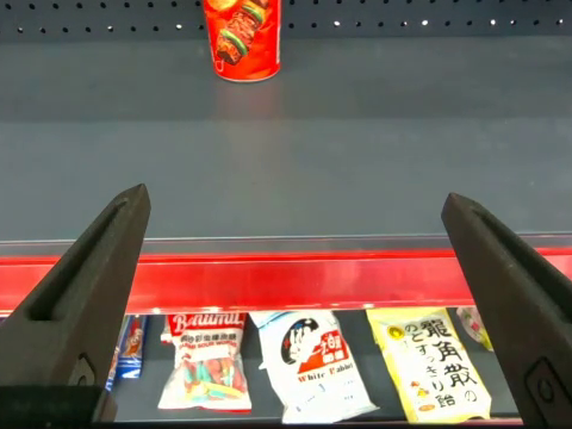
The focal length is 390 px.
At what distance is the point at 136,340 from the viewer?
23.31 inches

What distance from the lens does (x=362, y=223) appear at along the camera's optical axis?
9.69 inches

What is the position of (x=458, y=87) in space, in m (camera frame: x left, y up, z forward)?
(-0.158, 0.117, 0.366)

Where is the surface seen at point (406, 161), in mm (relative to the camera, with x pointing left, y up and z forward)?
(-88, 39, 290)

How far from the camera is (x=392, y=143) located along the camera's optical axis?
11.99 inches

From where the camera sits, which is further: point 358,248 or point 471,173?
point 471,173

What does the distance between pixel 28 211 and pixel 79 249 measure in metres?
0.195

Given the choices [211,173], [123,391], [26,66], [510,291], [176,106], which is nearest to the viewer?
[510,291]

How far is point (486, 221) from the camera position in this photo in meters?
0.114

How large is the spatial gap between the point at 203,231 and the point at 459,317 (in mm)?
564

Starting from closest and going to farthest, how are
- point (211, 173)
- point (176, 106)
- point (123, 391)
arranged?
point (211, 173) < point (176, 106) < point (123, 391)

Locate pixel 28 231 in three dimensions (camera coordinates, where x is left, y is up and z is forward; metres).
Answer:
(0.161, -0.011, 0.234)

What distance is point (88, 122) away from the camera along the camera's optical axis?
317 millimetres

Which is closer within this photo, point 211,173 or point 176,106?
point 211,173

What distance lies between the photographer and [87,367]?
0.080 metres

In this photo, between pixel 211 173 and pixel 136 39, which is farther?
pixel 136 39

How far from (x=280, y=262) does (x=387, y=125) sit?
0.528 ft

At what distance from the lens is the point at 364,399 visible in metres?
0.545

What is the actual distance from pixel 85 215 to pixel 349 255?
0.170m

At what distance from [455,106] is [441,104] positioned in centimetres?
1.2

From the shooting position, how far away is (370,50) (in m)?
0.416

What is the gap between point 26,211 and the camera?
24.6cm

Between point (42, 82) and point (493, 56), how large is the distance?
450mm
